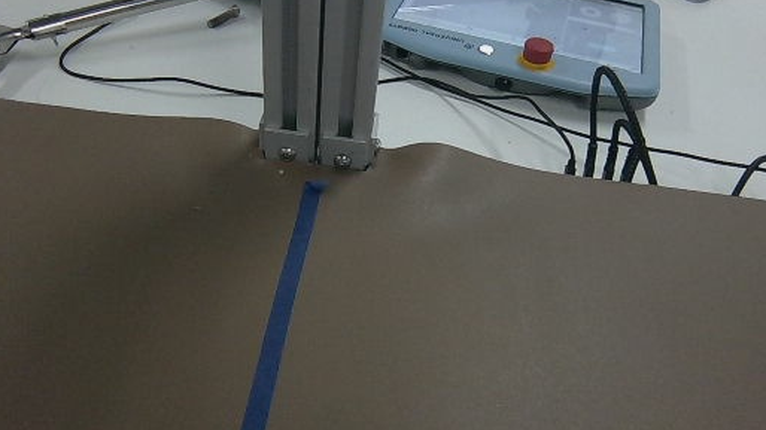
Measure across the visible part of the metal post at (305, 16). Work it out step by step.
True span: about 6.1 cm
Opposite edges: (263, 16), (382, 16)
Span in the image = 382 - 263 = 119 px
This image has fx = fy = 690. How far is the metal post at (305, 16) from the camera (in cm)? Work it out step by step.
Distance from the camera = focal length * true span / span in the image = 690 * 6.1 / 119 = 35.4 cm
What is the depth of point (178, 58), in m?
0.676
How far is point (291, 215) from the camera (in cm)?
39.0
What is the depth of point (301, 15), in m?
0.350
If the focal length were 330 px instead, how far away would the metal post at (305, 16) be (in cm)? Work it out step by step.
Distance from the camera = focal length * true span / span in the image = 330 * 6.1 / 119 = 16.9 cm
